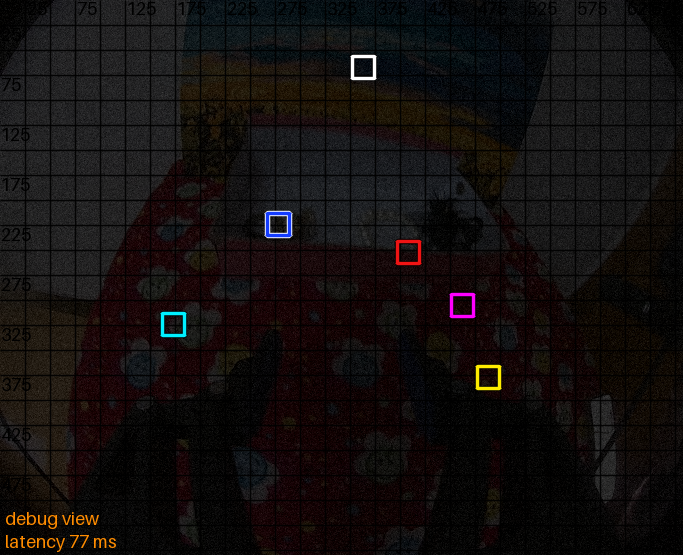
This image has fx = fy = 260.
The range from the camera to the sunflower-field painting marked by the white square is 23.4 cm.
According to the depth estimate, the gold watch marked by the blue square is 24.5 cm from the camera.
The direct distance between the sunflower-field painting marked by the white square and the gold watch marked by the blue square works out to 21.0 cm.
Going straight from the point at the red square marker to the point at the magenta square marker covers 9.0 cm.
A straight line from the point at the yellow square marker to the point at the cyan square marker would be 26.5 cm long.
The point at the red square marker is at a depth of 20.1 cm.
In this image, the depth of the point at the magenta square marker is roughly 23.6 cm.
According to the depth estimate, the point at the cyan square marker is 16.9 cm from the camera.
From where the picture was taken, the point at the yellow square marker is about 19.0 cm away.
